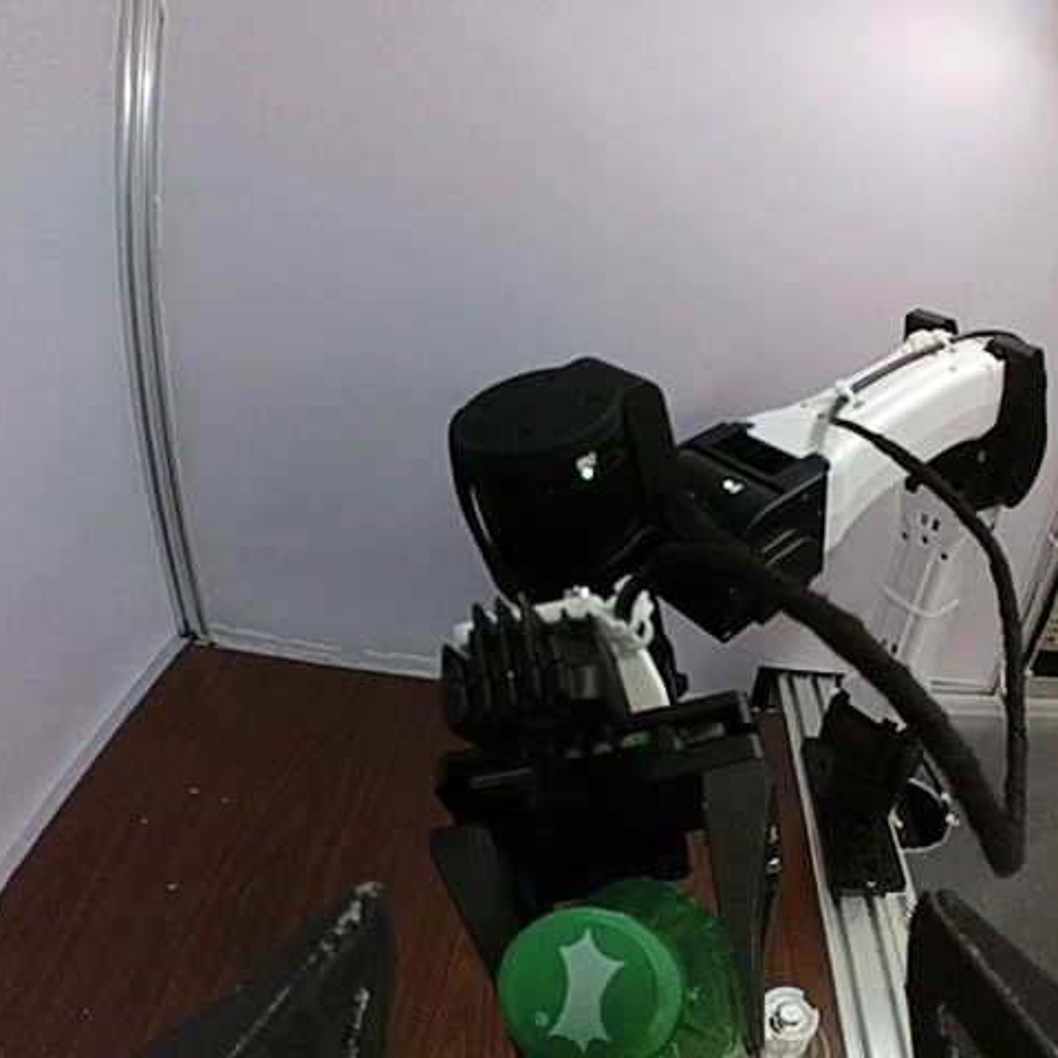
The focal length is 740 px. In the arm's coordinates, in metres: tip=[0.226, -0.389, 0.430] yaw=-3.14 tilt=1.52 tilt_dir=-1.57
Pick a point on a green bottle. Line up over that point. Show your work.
Green bottle: at (627, 975)
Going straight down, the gripper lands at: (640, 1001)
Gap right in the picture ≈ -0.002 m
Gap up in the picture ≈ 0.004 m
Picture right, in the arm's axes = (cos(yaw), sin(yaw)) = (cos(-3.14), sin(-3.14)) = (-1.000, -0.002)
Picture up, in the arm's axes = (-sin(yaw), cos(yaw)) = (0.002, -1.000)
Move = gap right * picture right + gap up * picture up = -0.002 * (-1.000, -0.002) + 0.004 * (0.002, -1.000) = (0.002, -0.004) m
Target = tip + move = (0.226, -0.389) + (0.002, -0.004) = (0.228, -0.393) m
Length of the move = sqrt(0.002^2 + (-0.004)^2) = 0.004 m
Already lined up (within 0.02 m)? 0.004 < 0.02, so yes
